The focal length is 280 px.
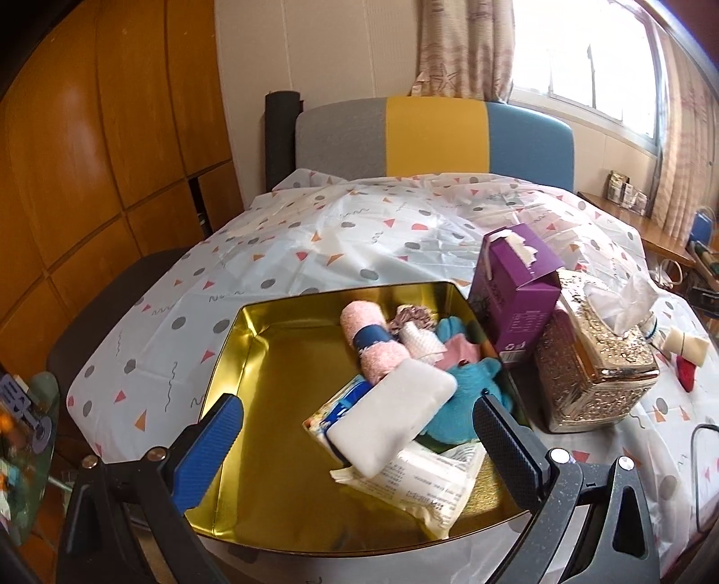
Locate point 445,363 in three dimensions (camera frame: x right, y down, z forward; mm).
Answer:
(84, 47, 251)

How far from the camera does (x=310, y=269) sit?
0.47 m

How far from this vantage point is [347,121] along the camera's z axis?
34.48 inches

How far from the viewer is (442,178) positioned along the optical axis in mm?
856

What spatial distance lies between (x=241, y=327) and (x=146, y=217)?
920 millimetres

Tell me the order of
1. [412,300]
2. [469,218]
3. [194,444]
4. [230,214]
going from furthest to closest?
[230,214] > [469,218] > [412,300] > [194,444]

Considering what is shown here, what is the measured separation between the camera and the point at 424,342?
0.28 meters

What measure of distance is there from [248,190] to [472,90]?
4.167 feet

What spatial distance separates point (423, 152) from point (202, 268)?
819mm

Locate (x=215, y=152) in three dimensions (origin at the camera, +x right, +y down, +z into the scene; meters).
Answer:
(-0.732, -0.834, 1.106)

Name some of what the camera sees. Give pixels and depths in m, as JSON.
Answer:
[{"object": "white sponge", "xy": [395, 406], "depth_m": 0.198}]

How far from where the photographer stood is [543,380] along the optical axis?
0.794 feet

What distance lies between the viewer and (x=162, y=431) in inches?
9.75

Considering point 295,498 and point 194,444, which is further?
point 295,498

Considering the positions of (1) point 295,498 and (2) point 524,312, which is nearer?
(1) point 295,498

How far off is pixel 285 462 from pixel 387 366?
0.435 ft

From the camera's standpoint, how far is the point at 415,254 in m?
0.49

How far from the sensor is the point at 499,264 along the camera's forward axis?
0.824ft
